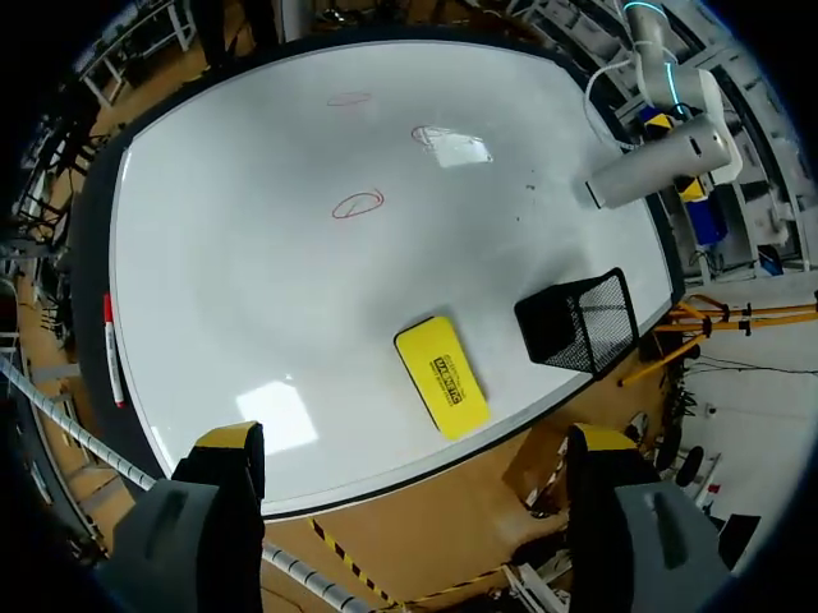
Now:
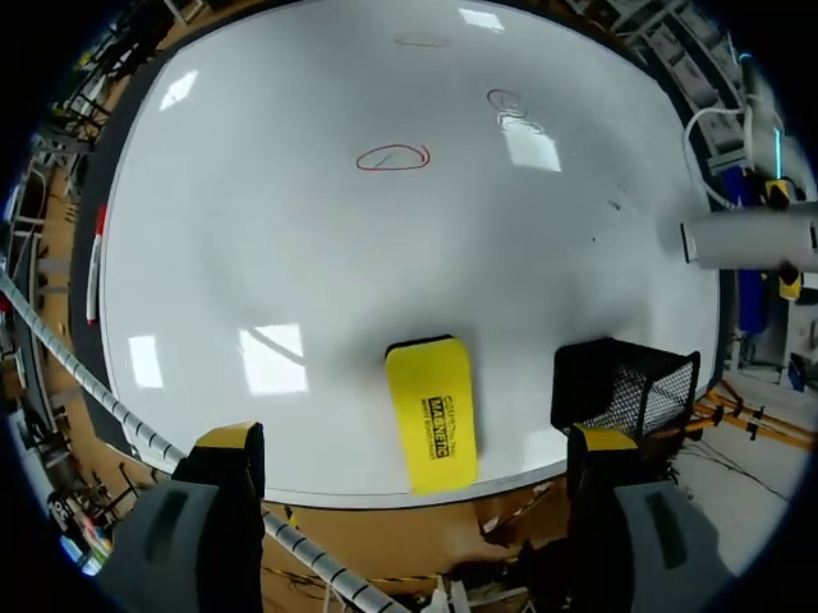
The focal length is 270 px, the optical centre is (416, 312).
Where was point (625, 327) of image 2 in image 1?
[566, 273]
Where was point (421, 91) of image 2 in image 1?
[362, 144]
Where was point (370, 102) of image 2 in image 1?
[327, 164]
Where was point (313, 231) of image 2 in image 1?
[317, 271]
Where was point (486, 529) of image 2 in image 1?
[529, 503]
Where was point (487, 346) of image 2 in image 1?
[463, 316]
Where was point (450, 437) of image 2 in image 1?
[458, 385]
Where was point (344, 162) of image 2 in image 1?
[324, 216]
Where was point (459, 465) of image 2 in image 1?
[472, 407]
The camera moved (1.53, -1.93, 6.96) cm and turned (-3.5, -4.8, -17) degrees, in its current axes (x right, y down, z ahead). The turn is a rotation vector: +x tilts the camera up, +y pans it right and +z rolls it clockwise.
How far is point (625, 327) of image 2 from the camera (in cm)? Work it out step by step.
Same point in image 1: (566, 273)
Lens distortion: too large to triangulate
Depth ≈ 20.0 cm
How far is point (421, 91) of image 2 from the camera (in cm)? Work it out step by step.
Same point in image 1: (362, 144)
Lens distortion: too large to triangulate
Depth ≈ 16.9 cm
